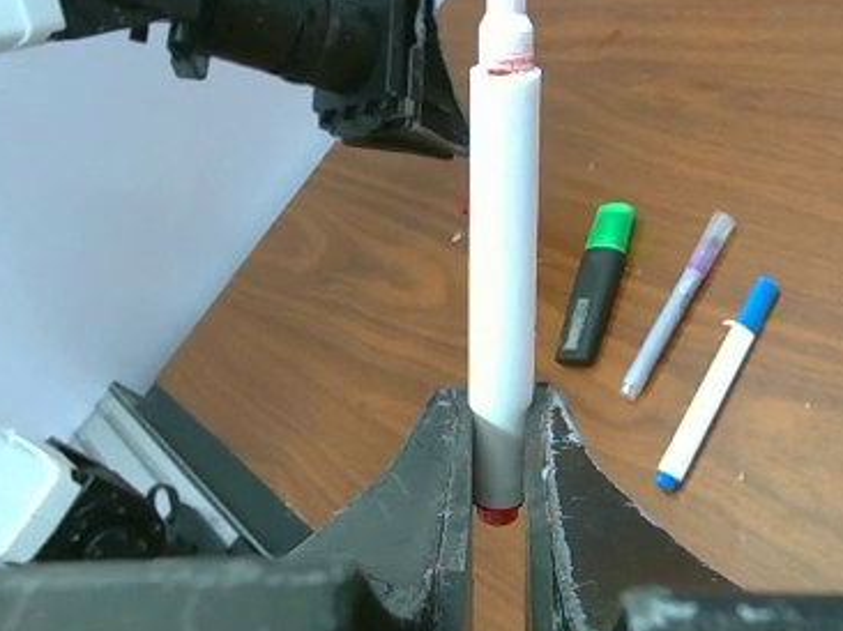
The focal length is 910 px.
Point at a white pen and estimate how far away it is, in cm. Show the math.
Pixel: (724, 224)
Edges: (627, 397), (726, 215)
Size in pixels = √((726 − 627)² + (397 − 215)²) = 207 px
True size ≈ 11.9 cm
Depth = focal length × true size / size in pixels = 910 × 11.9 / 207 = 52.3 cm
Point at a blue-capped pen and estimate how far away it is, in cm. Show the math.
Pixel: (758, 305)
Edges: (662, 489), (770, 280)
Size in pixels = √((770 − 662)² + (489 − 280)²) = 235 px
True size ≈ 12.3 cm
Depth = focal length × true size / size in pixels = 910 × 12.3 / 235 = 47.6 cm
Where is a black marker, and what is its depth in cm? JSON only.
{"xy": [606, 252], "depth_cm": 53.9}
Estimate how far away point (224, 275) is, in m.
0.830
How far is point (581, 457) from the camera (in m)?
0.111
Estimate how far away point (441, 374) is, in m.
0.583
